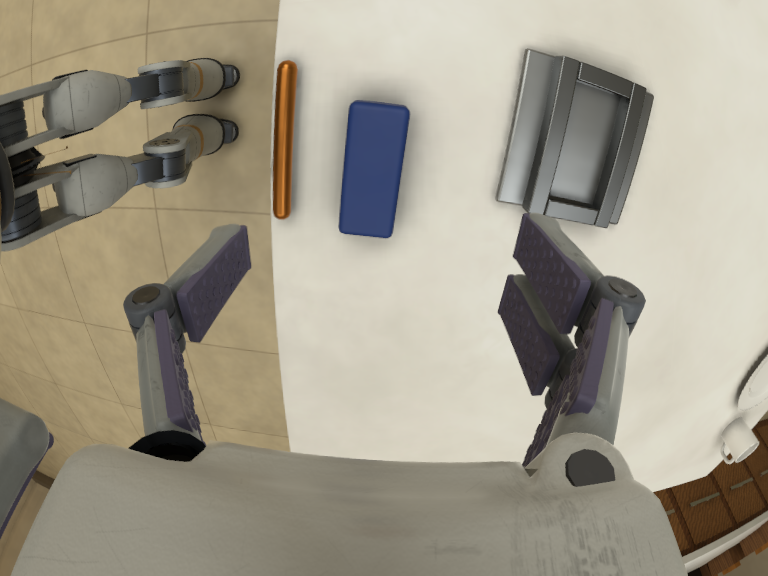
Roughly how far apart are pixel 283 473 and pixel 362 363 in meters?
0.42

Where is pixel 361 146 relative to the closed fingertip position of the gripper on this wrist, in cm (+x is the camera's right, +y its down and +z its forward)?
(-1.7, -10.7, 15.6)

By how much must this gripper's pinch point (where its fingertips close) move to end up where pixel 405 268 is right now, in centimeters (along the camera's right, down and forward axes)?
(2.4, -1.2, 25.2)

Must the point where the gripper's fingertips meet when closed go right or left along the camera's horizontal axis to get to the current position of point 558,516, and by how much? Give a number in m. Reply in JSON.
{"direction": "right", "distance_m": 0.021}

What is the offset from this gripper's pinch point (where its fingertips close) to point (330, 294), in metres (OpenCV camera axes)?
(-0.056, 0.015, 0.270)

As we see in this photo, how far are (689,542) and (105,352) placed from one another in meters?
3.50

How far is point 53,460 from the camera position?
239.0 centimetres

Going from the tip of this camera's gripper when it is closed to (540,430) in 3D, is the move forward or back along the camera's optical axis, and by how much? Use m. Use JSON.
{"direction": "back", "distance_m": 0.046}

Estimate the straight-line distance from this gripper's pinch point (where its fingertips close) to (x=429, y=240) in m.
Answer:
0.24

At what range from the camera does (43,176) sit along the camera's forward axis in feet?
1.27

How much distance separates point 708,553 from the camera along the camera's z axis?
3.965ft

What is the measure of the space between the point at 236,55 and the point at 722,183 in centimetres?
113.4

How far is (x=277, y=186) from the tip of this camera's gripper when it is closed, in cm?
22.5

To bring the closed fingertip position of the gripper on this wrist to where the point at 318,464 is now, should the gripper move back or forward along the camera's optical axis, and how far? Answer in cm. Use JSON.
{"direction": "back", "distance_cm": 8.8}

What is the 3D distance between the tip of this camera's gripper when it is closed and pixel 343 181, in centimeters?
19.6

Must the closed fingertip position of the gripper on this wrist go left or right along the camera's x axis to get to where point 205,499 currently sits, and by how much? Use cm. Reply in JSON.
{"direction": "left", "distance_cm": 1.7}

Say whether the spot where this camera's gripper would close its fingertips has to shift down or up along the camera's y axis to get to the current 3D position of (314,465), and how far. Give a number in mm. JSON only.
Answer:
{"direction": "down", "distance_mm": 31}

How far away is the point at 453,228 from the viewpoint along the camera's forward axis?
14.09 inches

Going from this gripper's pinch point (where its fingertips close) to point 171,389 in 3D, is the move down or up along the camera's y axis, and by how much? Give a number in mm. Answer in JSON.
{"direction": "down", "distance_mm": 29}

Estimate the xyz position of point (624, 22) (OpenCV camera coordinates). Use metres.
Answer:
(0.229, -0.253, 0.234)
